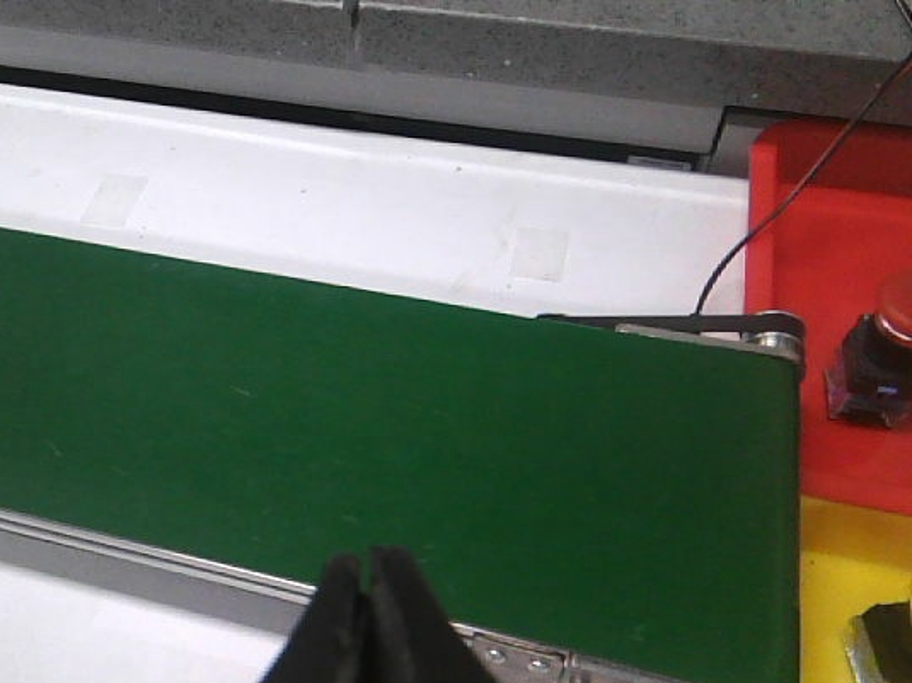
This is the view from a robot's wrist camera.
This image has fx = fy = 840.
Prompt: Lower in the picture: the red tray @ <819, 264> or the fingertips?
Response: the fingertips

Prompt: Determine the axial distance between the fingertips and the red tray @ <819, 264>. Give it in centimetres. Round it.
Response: 37

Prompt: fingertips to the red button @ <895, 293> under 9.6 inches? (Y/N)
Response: N

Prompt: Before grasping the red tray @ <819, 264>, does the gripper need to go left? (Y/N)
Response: N

